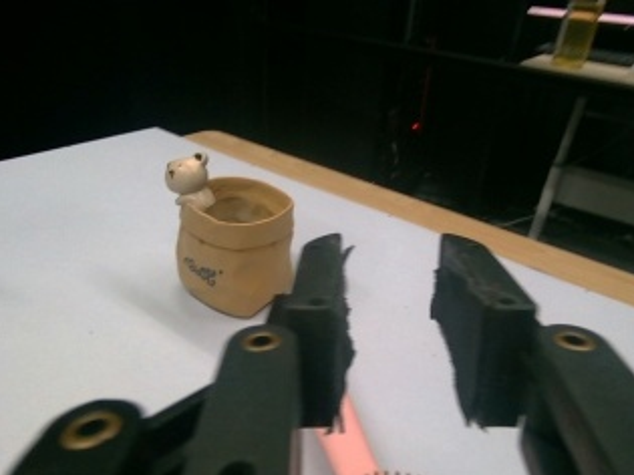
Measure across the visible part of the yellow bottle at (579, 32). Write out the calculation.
Physical span ≈ 8.7 cm
Endpoints: (560, 26), (594, 37)
Span in the image = √((594 − 560)² + (37 − 26)²) = 36 px
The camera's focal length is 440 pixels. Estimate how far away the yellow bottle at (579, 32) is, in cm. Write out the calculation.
Distance = focal length × physical span ÷ span in the image = 440 × 8.7 ÷ 36 = 106.3 cm
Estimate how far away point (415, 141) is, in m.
1.941
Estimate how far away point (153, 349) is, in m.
0.276
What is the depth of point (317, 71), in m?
1.649
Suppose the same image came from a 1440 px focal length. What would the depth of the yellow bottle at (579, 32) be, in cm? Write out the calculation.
Distance = focal length × physical span ÷ span in the image = 1440 × 8.7 ÷ 36 = 348.0 cm
